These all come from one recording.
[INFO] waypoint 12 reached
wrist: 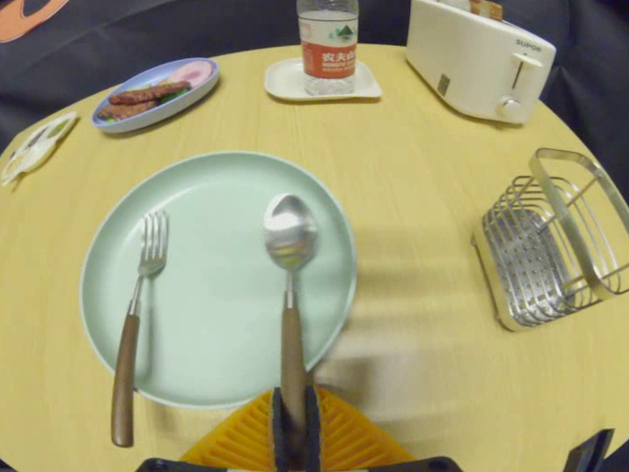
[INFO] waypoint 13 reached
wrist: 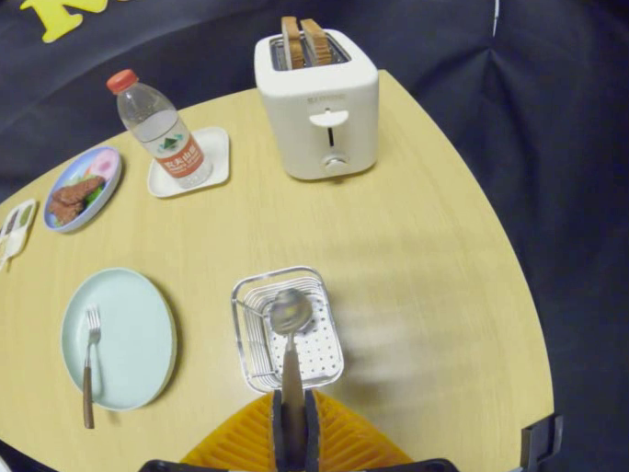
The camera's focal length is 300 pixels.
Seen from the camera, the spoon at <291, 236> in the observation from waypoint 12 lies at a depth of 0.195 metres.
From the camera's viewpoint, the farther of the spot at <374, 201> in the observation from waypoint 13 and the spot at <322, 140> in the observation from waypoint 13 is the spot at <374, 201> in the observation from waypoint 13.
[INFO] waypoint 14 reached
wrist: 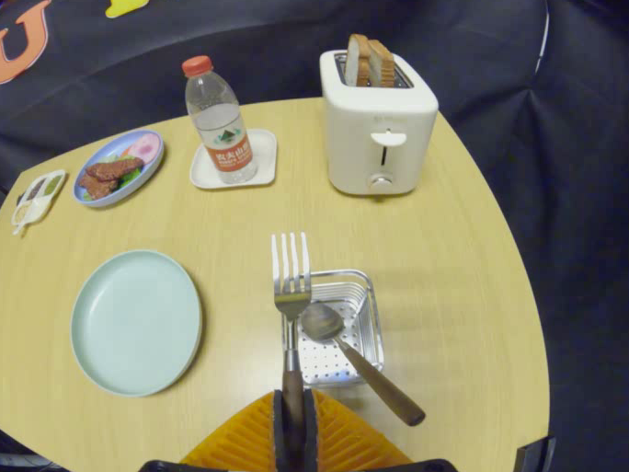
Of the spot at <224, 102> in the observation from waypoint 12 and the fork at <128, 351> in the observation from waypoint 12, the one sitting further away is the spot at <224, 102> in the observation from waypoint 12.
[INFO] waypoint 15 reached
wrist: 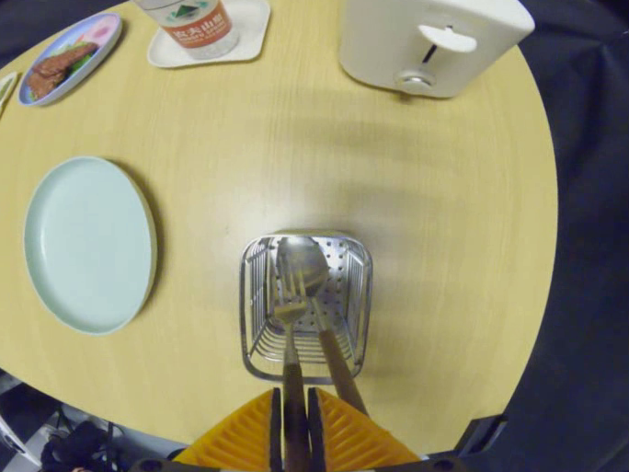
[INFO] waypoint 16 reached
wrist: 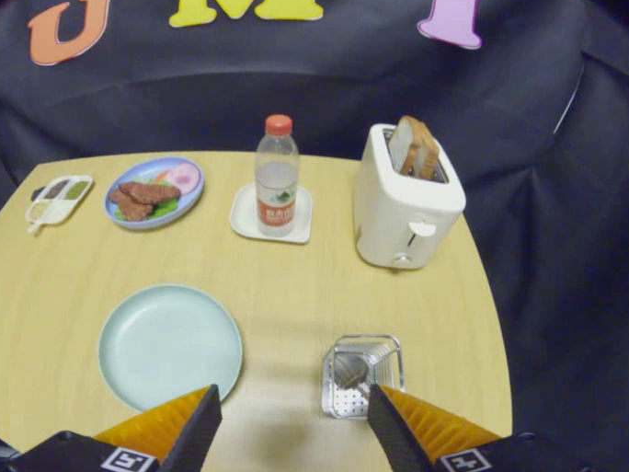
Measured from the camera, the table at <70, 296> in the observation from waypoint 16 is 0.354 metres away.
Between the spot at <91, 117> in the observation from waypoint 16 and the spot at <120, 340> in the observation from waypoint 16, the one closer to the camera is the spot at <120, 340> in the observation from waypoint 16.
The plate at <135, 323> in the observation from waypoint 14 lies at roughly 0.307 metres from the camera.
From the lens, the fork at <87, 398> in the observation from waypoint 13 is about 0.220 metres away.
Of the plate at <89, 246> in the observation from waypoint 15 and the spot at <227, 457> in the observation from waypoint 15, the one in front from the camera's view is the spot at <227, 457> in the observation from waypoint 15.
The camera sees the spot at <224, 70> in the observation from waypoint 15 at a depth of 0.256 metres.
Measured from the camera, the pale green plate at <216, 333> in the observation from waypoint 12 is 0.176 metres away.
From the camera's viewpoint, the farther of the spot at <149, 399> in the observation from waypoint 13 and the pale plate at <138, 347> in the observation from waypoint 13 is the pale plate at <138, 347> in the observation from waypoint 13.
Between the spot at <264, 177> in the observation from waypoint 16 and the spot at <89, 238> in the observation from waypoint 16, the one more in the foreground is the spot at <264, 177> in the observation from waypoint 16.
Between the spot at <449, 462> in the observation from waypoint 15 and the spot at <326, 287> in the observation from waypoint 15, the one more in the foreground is the spot at <449, 462> in the observation from waypoint 15.
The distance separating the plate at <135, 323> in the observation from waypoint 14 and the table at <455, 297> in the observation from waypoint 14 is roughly 0.398 metres.
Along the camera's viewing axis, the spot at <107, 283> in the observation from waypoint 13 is 0.330 metres out.
